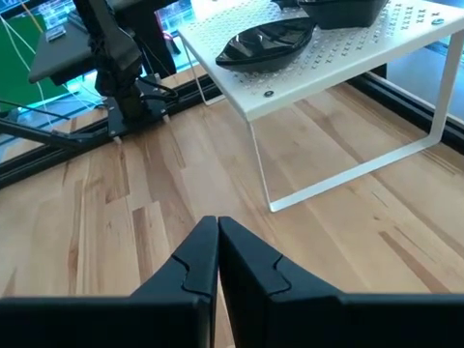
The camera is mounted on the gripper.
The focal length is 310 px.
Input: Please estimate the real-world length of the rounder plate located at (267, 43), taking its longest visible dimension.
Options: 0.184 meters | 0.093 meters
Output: 0.093 meters
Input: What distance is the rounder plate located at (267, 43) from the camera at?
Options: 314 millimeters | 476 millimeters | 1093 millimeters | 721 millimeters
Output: 314 millimeters
